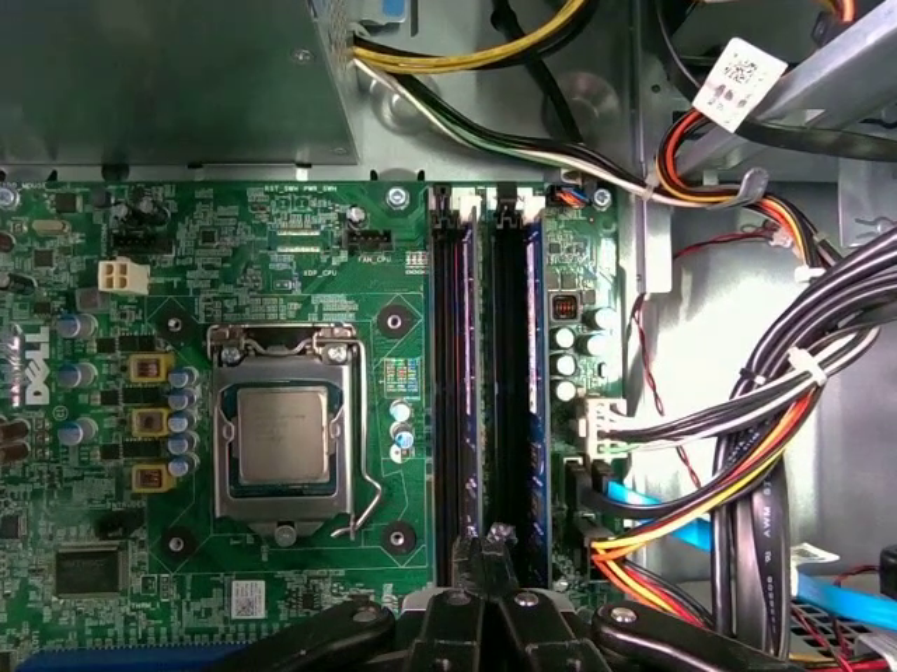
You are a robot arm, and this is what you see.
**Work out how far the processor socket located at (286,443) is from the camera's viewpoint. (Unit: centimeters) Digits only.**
18.6

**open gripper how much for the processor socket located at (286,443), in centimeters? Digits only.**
3.1

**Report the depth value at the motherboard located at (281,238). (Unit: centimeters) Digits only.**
19.3

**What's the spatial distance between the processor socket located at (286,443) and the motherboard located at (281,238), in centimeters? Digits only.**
7.0

